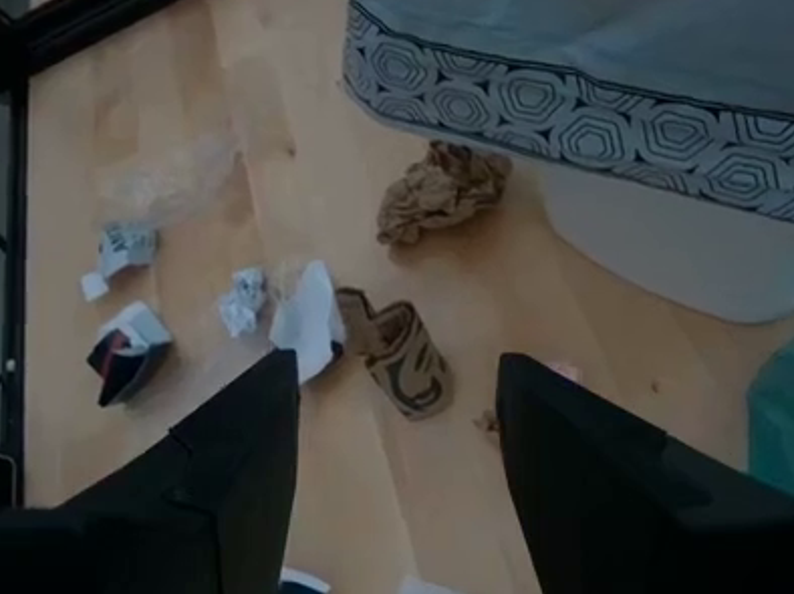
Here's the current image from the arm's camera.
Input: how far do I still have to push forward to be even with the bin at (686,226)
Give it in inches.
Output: 8.7 inches
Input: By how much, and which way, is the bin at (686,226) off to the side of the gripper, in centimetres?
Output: Right 17.0 centimetres
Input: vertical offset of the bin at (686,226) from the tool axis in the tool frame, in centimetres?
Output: Down 3.9 centimetres
